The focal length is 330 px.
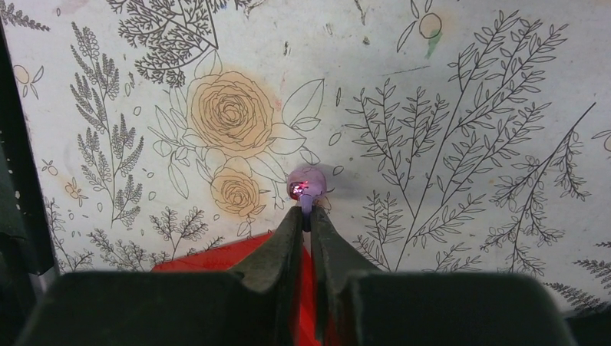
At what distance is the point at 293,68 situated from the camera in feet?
0.444

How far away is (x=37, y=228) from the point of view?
20.7 centimetres

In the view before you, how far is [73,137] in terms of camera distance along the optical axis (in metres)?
0.170

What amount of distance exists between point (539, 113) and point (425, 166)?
47 mm

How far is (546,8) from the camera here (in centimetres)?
11.2

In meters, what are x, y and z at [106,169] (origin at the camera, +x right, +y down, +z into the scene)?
(-0.106, -0.002, 0.176)

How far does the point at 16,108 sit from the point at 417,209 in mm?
207

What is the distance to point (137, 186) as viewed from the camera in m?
0.178

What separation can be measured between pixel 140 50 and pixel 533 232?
19.5cm

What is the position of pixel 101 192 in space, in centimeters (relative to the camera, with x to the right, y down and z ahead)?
(-11.3, 1.1, 18.4)

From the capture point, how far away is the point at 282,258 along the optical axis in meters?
0.086

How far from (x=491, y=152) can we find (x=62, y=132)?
205 millimetres

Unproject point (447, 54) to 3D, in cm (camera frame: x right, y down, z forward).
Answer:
(5.3, -4.4, 12.3)

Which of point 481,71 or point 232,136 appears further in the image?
point 232,136

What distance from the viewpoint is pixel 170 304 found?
32 millimetres

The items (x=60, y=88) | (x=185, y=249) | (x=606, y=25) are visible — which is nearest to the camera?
(x=606, y=25)

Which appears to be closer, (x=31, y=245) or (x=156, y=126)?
(x=156, y=126)

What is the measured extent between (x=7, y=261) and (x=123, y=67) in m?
0.168

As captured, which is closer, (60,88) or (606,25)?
(606,25)

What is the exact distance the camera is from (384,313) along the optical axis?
31 mm

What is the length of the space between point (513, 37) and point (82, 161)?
206 mm

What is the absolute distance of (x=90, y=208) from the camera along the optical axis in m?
0.192

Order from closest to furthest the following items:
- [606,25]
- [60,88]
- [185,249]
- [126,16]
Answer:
[606,25] < [126,16] < [60,88] < [185,249]
